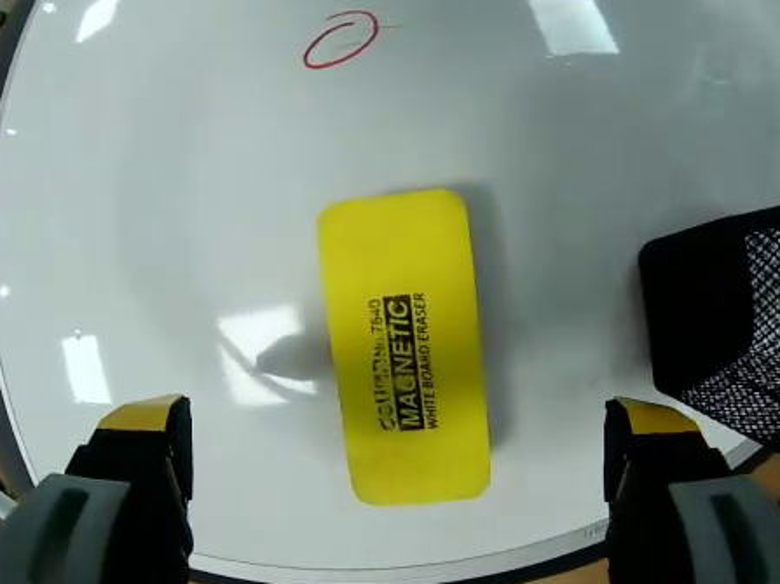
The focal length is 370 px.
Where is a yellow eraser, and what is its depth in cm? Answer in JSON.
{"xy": [395, 253], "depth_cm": 11.6}
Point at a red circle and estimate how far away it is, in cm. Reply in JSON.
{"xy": [376, 27], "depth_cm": 15.1}
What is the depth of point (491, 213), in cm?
14.2
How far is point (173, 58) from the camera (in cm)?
15.9
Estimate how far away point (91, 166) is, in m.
0.158
